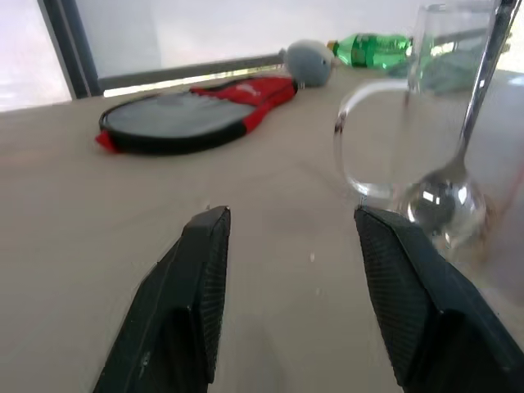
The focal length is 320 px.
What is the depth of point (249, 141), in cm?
34.7
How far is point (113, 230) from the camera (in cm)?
22.3
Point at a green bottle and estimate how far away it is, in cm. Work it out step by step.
Location: (368, 51)
Edge pixels: (369, 34), (369, 67)
Span in the image = 67 - 34 = 33 px
Physical span ~ 6.0 cm
Depth = focal length * physical span / span in the image = 320 * 6.0 / 33 = 58.2 cm
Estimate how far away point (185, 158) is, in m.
0.320
